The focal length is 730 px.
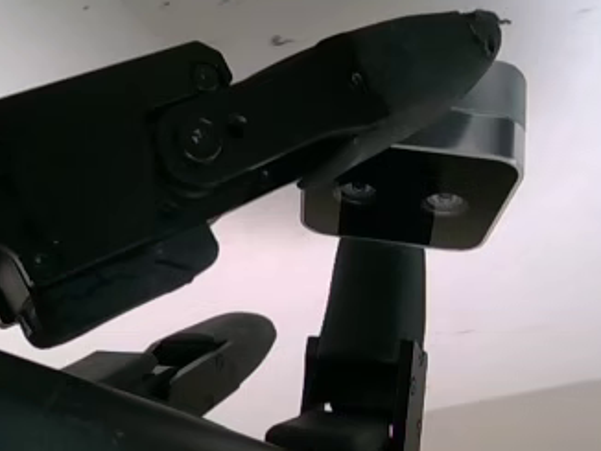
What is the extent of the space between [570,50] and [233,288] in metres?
0.18

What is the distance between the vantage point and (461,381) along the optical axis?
1.831ft

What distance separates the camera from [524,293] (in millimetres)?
391

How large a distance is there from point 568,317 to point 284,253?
220 mm

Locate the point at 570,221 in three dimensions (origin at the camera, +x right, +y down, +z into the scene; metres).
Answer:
(0.115, -0.001, 0.316)

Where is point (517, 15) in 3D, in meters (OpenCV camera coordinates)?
(0.055, -0.054, 0.193)

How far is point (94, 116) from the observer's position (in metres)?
0.08

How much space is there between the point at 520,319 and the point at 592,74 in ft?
0.78

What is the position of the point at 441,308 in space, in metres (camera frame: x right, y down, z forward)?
(0.075, 0.045, 0.394)

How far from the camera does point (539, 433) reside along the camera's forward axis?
0.71 m

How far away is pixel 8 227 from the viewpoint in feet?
0.25

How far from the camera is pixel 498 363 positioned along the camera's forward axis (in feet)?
1.70

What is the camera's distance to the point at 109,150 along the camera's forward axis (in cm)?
8.4

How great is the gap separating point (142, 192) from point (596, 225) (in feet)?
0.92

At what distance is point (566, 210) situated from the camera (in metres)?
0.30

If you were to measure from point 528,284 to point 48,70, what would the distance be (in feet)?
0.90

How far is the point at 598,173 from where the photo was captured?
27.8cm

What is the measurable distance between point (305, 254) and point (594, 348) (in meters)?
0.30
